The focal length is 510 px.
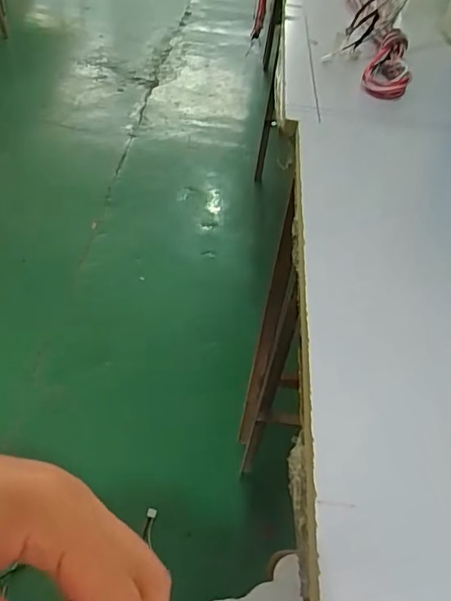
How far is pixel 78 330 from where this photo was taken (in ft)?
5.055

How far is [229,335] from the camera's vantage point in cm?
150.2

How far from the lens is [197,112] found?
7.631ft

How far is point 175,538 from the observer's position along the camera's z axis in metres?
1.054

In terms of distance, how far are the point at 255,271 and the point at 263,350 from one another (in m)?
0.670

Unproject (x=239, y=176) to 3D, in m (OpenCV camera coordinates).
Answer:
(0.051, -0.472, 1.974)

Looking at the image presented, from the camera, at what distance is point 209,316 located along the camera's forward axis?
1.572 meters

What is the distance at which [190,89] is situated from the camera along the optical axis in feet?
8.114

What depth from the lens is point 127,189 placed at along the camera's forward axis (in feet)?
6.280

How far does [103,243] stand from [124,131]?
2.300 feet

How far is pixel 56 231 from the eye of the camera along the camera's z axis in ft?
5.586

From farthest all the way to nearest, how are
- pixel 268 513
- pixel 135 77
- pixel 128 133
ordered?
pixel 135 77 > pixel 128 133 > pixel 268 513

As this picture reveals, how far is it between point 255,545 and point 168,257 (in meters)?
0.965

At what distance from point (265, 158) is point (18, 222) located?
0.892 metres

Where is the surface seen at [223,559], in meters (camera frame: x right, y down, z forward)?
(-0.005, 0.520, 1.016)

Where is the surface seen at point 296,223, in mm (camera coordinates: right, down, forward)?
(70, -76, 519)

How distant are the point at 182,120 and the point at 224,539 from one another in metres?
1.761

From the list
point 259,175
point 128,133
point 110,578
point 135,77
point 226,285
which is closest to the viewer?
point 110,578

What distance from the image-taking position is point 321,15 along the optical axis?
1.052 metres

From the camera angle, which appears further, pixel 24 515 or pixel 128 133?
pixel 128 133

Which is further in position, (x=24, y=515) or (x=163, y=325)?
(x=163, y=325)

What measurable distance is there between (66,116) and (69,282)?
1049mm

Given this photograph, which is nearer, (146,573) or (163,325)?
(146,573)
